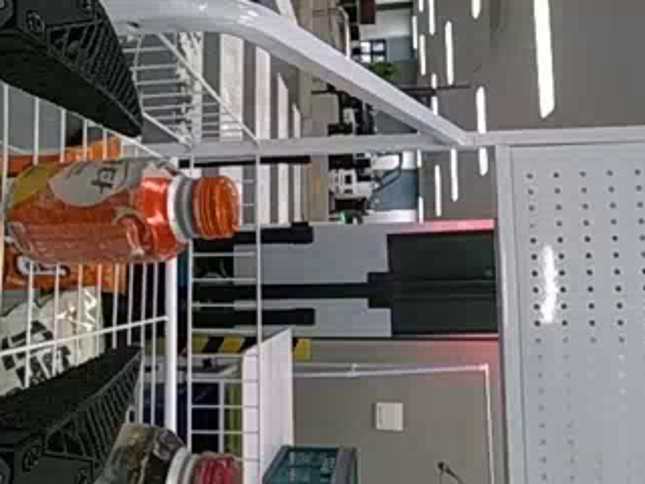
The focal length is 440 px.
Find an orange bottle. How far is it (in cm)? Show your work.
Location: (111, 212)
Edge pixels: (7, 211), (238, 211)
Apparent span = 238 - 7 = 231 px
Real span ~ 13.6 cm
Distance from the camera = focal length * real span / apparent span = 440 * 13.6 / 231 = 25.9 cm
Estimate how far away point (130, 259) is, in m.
0.259
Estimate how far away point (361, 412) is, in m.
2.013
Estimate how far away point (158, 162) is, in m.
0.257
